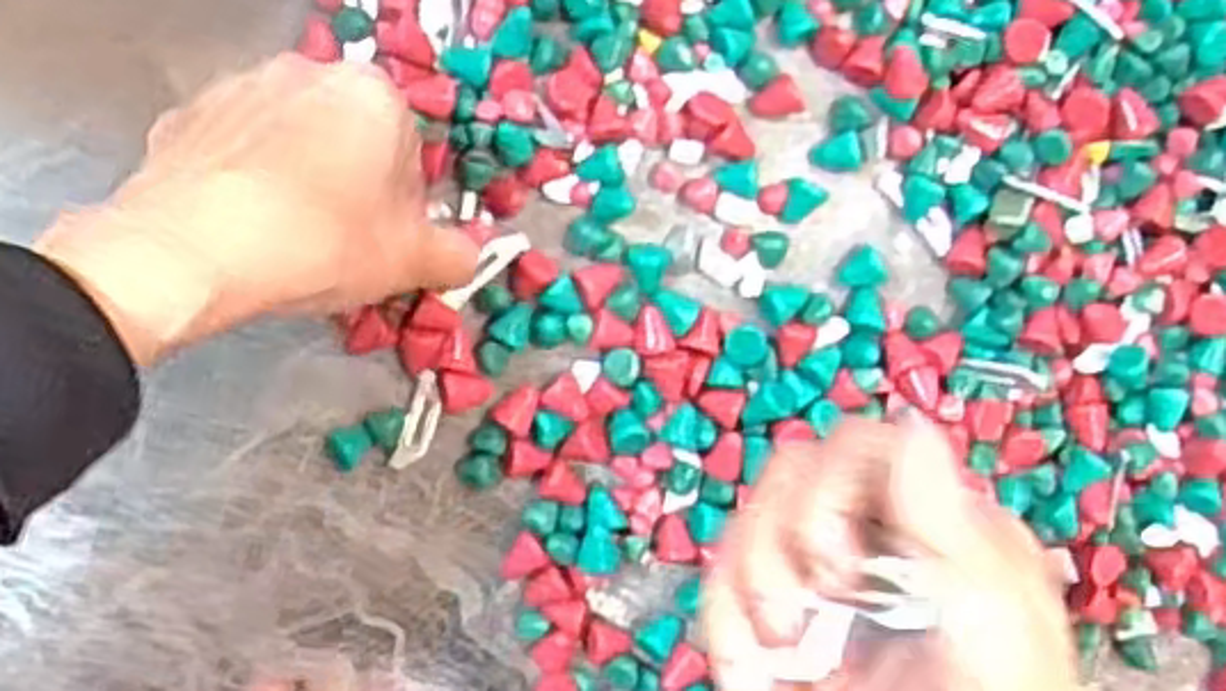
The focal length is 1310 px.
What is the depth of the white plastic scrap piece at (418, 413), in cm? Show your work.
Endpoints: (434, 371), (400, 470)
Physical size ~ 3.6 cm
Apparent size = sqrt((434 - 400)**2 + (470 - 371)**2) = 105 px
Depth = focal length * physical size / apparent size = 1310 * 3.6 / 105 = 44.9 cm
